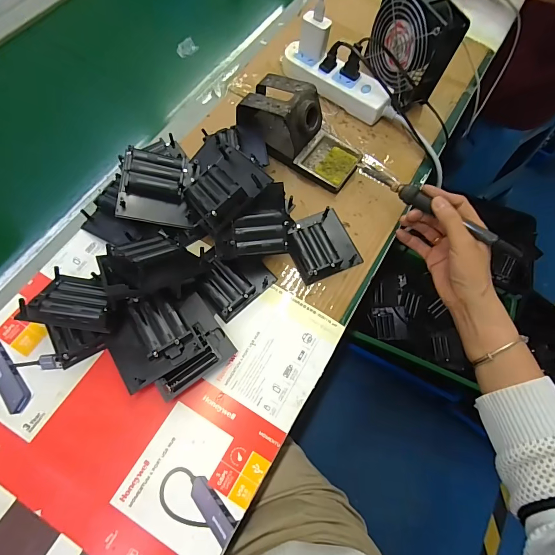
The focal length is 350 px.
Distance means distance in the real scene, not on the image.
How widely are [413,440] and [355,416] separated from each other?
0.170m

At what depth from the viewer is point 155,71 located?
665 mm

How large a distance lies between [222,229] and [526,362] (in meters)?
0.338

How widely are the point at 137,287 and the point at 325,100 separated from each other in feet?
1.245

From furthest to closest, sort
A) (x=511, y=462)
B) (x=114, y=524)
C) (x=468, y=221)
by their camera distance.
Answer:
(x=468, y=221) > (x=511, y=462) > (x=114, y=524)

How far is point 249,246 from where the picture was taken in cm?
36.3

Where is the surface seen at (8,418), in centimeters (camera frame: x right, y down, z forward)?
(-25.3, 13.3, 32.5)

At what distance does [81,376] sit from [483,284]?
0.430m

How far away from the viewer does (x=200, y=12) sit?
65.9cm

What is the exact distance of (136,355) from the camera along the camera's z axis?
0.332 m

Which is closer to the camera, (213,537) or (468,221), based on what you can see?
(213,537)

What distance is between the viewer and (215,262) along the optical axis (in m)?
0.384

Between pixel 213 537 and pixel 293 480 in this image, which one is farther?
pixel 293 480

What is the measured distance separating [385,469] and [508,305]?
567mm

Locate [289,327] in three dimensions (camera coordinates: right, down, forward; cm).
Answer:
(1.3, 5.5, 38.2)

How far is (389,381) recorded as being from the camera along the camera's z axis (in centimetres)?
102.8

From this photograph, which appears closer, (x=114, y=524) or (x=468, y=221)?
(x=114, y=524)

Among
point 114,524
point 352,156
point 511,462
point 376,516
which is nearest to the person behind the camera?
point 114,524

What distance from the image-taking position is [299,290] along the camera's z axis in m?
0.398

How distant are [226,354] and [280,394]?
0.069 meters

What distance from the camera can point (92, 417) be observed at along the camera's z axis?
333mm

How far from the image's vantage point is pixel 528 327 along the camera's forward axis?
3.290ft

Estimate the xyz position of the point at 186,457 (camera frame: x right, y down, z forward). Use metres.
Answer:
(-0.086, 0.170, 0.326)
